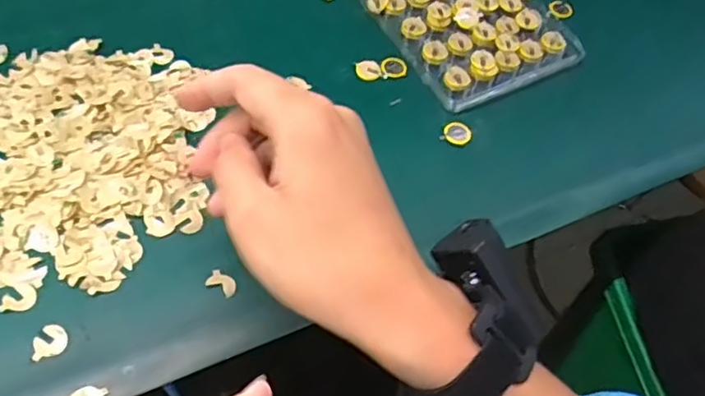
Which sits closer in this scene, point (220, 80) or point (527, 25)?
point (220, 80)

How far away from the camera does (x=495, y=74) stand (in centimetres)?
46.9

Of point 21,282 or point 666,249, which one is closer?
point 21,282

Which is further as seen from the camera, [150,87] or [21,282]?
[150,87]

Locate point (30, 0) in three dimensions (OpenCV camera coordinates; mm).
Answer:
(-257, -158, 475)

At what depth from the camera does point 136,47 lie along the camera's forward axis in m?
0.46

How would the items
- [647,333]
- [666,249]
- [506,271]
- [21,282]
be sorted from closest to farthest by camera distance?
1. [506,271]
2. [21,282]
3. [666,249]
4. [647,333]

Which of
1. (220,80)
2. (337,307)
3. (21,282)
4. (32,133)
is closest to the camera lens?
(337,307)

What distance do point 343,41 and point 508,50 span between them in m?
0.13

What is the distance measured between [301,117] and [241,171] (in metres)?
0.04

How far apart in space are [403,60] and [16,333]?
32.9 centimetres

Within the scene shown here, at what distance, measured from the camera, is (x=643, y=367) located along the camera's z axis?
0.54 meters

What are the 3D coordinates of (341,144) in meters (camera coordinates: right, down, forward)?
(-0.005, -0.023, 0.253)

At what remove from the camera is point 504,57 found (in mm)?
481

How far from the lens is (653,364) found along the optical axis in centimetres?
53.0

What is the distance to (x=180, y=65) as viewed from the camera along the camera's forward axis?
0.45 meters

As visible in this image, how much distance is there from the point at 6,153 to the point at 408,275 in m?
0.30

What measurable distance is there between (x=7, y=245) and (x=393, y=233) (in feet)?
0.82

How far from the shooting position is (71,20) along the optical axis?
0.47 metres

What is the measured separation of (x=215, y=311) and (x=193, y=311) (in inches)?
0.52

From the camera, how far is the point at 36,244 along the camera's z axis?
1.195 ft

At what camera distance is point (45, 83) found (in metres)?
0.43

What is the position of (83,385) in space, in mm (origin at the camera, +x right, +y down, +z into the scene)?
(-148, 103, 327)
